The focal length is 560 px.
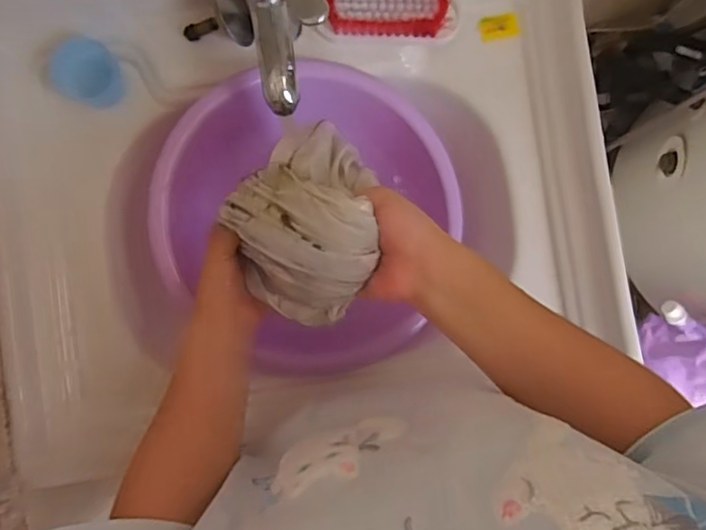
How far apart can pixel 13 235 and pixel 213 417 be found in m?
0.303

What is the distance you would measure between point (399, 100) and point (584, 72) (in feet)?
0.607

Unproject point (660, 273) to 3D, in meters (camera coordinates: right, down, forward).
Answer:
(0.472, 0.013, 0.861)

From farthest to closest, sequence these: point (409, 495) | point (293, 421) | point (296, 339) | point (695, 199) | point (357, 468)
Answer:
point (695, 199)
point (296, 339)
point (293, 421)
point (357, 468)
point (409, 495)

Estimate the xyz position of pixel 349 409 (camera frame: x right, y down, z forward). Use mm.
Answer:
(-2, 111, 430)

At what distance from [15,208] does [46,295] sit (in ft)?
0.299

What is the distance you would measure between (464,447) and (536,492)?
0.061 metres

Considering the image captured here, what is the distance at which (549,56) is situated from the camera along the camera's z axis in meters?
0.576

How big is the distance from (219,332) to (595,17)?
2.369 ft

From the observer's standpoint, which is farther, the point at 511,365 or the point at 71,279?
the point at 71,279

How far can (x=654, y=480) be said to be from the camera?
250 millimetres

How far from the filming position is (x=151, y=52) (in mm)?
581

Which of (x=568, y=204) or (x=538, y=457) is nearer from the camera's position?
(x=538, y=457)

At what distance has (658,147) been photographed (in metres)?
0.822

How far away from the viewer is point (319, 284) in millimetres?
403

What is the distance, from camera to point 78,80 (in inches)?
21.92

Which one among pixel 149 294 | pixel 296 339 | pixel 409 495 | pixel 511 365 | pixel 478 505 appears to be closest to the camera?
pixel 478 505

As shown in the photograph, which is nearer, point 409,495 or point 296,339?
point 409,495

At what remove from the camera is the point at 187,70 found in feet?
1.942

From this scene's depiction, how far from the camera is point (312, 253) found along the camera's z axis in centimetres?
39.2

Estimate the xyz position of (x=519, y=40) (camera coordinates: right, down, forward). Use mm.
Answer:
(175, -237, 592)

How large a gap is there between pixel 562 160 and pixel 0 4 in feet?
1.908

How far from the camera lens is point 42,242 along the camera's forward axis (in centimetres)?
56.9
